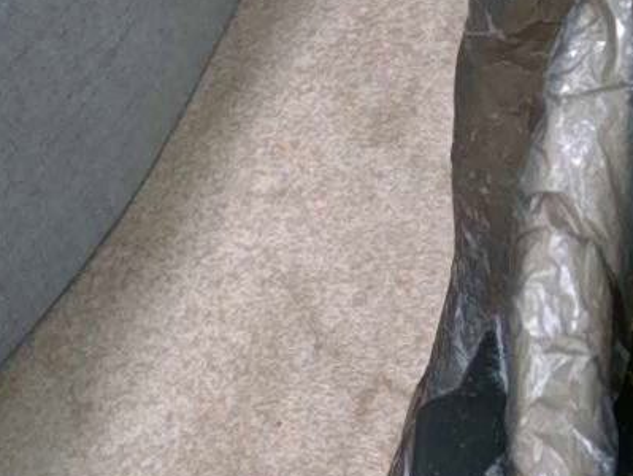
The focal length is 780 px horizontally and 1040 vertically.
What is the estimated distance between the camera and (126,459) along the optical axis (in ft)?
2.019

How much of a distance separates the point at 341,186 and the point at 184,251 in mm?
141

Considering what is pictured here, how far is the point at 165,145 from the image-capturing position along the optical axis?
772 millimetres

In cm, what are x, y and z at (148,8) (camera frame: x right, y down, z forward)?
(-14.0, -14.8, 72.5)

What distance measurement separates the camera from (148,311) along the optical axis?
2.230 ft

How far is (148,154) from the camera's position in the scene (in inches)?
29.56

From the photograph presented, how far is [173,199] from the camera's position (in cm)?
73.7

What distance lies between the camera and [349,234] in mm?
672

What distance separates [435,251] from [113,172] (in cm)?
28.3

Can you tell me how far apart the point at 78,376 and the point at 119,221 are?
0.119 m

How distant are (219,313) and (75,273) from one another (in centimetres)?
13.3

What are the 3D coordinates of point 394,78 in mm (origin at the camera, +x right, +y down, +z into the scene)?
(77, -114, 756)

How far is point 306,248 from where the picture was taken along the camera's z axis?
0.677 metres

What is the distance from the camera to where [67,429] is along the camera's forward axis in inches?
25.23

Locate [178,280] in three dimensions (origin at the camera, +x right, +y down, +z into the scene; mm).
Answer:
(-112, 28, 690)

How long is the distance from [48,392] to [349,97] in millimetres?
324

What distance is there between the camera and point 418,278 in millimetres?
632

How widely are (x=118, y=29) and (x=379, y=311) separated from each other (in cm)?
28.0
